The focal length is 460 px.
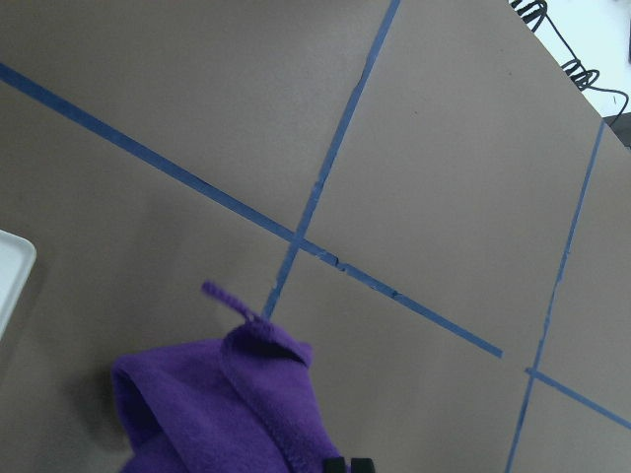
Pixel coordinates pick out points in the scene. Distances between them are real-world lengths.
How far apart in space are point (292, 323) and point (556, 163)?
451 millimetres

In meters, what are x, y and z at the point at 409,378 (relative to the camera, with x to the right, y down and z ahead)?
(0.099, 0.148, 0.486)

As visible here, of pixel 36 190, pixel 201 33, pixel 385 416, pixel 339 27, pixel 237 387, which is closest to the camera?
pixel 237 387

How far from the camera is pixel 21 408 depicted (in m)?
0.301

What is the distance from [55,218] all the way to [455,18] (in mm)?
462

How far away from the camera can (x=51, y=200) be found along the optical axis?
12.26 inches

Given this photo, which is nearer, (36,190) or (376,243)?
(36,190)

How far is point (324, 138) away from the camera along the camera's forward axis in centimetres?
42.8

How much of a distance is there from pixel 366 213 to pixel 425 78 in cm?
16.9

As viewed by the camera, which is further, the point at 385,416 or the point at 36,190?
the point at 385,416

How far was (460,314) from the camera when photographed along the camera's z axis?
52.8 cm

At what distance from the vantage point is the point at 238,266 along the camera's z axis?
1.257ft

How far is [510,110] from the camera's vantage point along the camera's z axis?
1.884ft

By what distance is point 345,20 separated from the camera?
44.0 centimetres

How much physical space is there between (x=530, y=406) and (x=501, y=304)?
151mm

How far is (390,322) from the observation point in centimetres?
47.2

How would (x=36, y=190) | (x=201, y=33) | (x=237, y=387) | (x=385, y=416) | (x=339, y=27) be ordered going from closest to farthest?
(x=237, y=387) → (x=36, y=190) → (x=201, y=33) → (x=339, y=27) → (x=385, y=416)

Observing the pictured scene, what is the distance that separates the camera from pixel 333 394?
17.09 inches

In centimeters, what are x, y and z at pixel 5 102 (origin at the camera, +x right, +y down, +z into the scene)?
(-20.2, -8.9, 29.7)

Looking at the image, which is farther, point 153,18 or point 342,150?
point 342,150

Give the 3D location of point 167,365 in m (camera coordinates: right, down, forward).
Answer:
(-0.096, 0.081, 0.296)

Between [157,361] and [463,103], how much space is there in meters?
0.428

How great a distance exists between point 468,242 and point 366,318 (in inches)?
6.65
